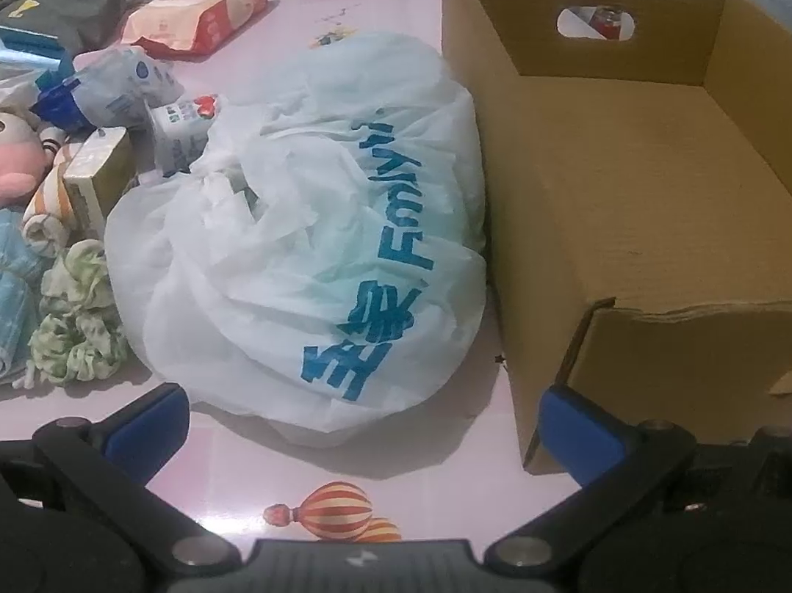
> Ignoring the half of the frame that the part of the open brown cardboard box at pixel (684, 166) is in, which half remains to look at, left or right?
Left.
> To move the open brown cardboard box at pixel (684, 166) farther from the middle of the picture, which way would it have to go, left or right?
Right.
